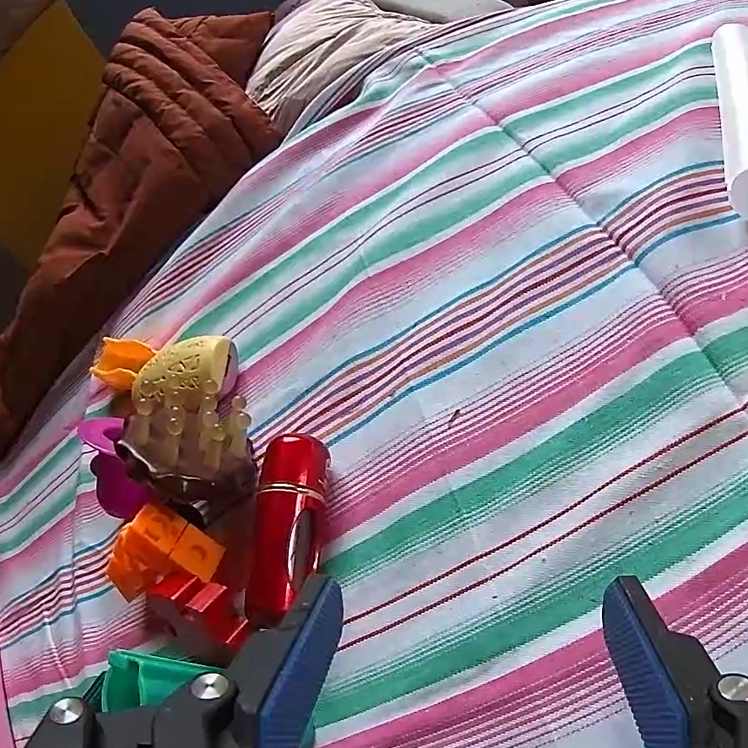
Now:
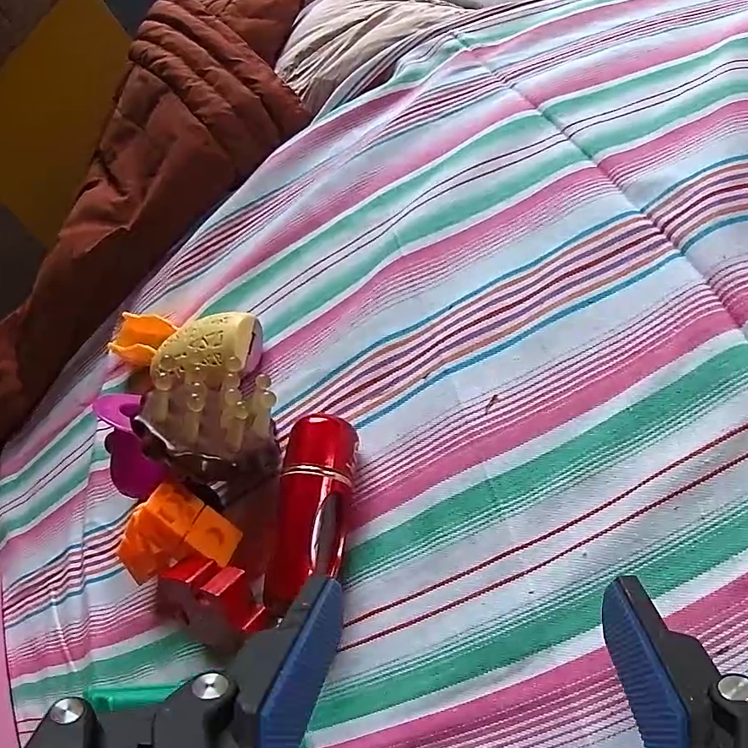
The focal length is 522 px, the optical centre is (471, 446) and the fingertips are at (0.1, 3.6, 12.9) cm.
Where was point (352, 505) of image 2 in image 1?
[325, 520]
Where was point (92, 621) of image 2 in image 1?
[84, 639]
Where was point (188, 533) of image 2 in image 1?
[173, 550]
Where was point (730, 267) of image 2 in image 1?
[683, 276]
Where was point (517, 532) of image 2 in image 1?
[480, 540]
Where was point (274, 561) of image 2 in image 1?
[253, 576]
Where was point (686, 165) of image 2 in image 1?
[643, 175]
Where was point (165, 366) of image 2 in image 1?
[145, 391]
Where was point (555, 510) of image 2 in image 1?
[515, 518]
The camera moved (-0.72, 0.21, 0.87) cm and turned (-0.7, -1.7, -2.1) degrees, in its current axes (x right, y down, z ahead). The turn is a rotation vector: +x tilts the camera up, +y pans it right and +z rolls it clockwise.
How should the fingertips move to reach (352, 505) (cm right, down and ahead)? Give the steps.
Same point in image 1: (325, 520)
Lens distortion: too large to triangulate
Estimated depth ≈ 18.3 cm
Right of the camera = (x − centre x) × depth / focal length = (352 − 471) × 18.3 / 522 = -4.2 cm
Down from the camera = (y − centre y) × depth / focal length = (505 − 446) × 18.3 / 522 = 2.1 cm
From the fingertips = (right, down, depth) − fingertips = (-4.2, 2.1, 18.3) − (0.1, 3.6, 12.9) = (-4.3, -1.5, 5.4) cm
Is that point where the fingertips would close? no
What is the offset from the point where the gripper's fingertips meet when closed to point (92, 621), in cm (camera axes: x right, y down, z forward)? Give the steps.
Same point in image 1: (84, 639)
Lens distortion: too large to triangulate
Estimated depth ≈ 21.1 cm
Right of the camera ≈ -20.1 cm
Down from the camera ≈ 9.3 cm
From the fingertips = (right, down, depth) − fingertips = (-20.1, 9.3, 21.1) − (0.1, 3.6, 12.9) = (-20.2, 5.7, 8.2) cm
Is that point where the fingertips would close? no
